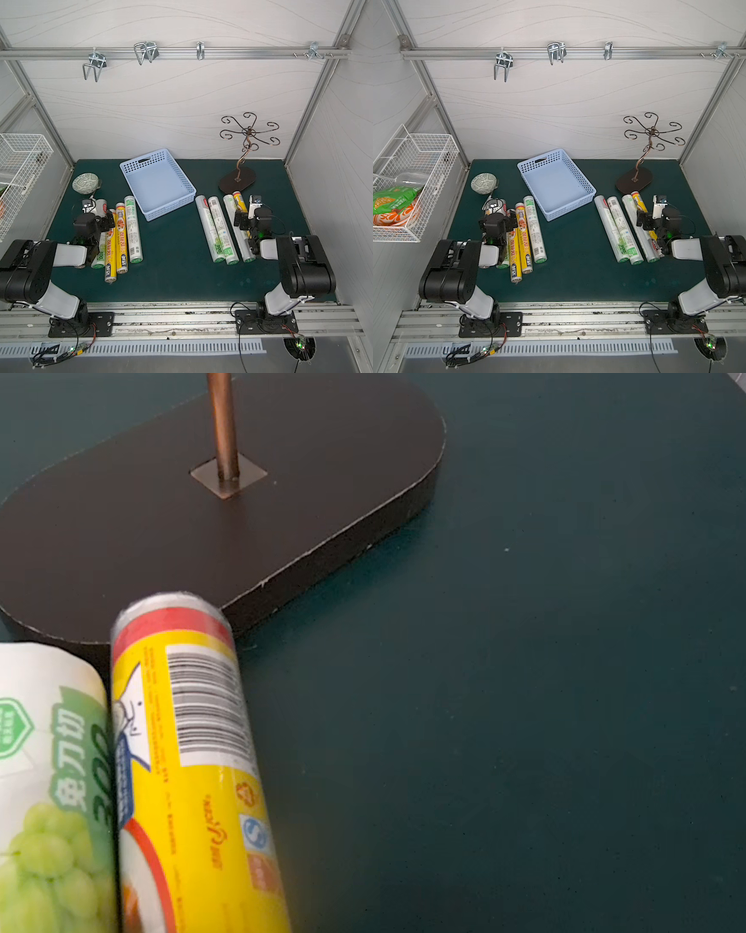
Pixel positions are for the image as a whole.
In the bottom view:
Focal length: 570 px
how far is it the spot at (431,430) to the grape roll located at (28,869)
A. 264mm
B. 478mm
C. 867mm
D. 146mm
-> A. 264mm
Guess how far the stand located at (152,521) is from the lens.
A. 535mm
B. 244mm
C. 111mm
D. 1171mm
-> B. 244mm
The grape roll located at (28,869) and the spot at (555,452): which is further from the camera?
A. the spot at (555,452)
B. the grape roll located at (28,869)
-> A. the spot at (555,452)
